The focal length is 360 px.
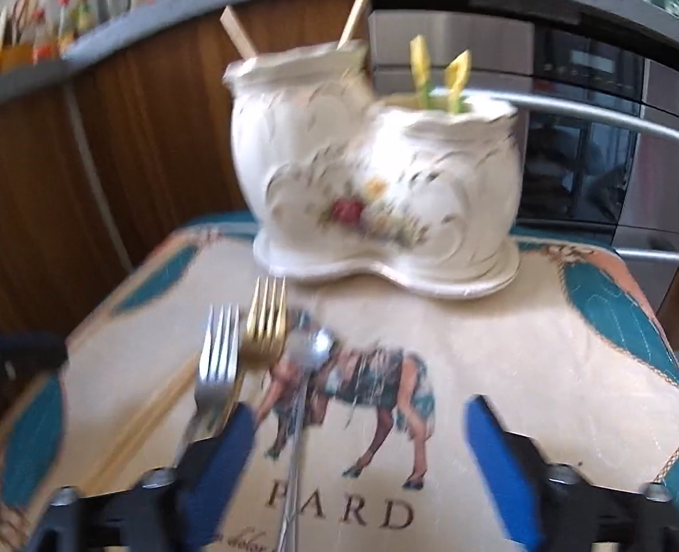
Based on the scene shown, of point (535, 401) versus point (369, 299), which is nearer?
point (535, 401)

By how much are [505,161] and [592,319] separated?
4.64 inches

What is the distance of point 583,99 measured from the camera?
1.182 ft

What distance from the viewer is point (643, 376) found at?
0.145 metres

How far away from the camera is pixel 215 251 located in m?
0.305

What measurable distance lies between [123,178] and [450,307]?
0.557m

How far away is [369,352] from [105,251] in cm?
57.1

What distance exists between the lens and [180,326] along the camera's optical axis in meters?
0.234

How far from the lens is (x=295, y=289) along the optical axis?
0.250 m

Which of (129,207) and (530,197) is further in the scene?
(129,207)

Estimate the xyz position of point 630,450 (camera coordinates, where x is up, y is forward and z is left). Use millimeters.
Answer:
(-80, 113, -141)

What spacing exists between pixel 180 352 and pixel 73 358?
0.105 meters

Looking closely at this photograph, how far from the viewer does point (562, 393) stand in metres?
0.151

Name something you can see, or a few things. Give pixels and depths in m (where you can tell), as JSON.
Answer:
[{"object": "oven", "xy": [593, 123]}, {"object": "spoon", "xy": [294, 471], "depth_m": 0.142}, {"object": "holder", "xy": [378, 187], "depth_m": 0.184}, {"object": "silver fork", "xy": [217, 361], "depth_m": 0.202}]

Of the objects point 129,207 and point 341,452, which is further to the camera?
point 129,207

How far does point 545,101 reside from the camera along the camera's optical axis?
1.123ft

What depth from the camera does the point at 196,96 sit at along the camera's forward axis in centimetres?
42.7

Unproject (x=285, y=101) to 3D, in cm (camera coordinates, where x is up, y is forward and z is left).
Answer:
(9.2, 17.0, 2.9)
